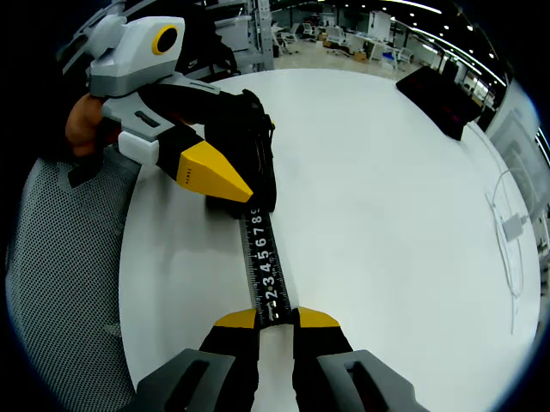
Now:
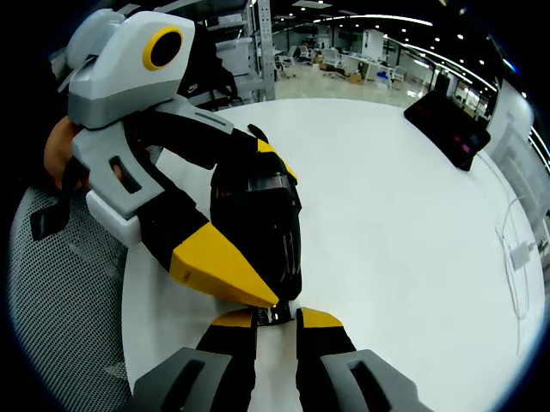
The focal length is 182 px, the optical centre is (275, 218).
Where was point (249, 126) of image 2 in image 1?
[244, 91]
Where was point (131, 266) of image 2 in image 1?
[132, 208]
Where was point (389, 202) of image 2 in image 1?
[367, 150]
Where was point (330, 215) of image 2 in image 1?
[308, 155]
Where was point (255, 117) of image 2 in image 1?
[249, 84]
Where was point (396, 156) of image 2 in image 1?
[380, 116]
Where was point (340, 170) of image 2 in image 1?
[322, 123]
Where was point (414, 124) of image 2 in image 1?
[407, 96]
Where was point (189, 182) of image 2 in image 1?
hidden
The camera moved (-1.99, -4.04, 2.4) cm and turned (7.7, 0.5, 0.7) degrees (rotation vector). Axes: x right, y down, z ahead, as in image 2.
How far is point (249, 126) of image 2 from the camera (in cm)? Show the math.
Match in image 1: (244, 91)
Lens distortion: too large to triangulate
Depth ≈ 29.8 cm
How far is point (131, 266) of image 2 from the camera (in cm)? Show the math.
Match in image 1: (132, 208)
Lens distortion: too large to triangulate
Depth ≈ 15.2 cm
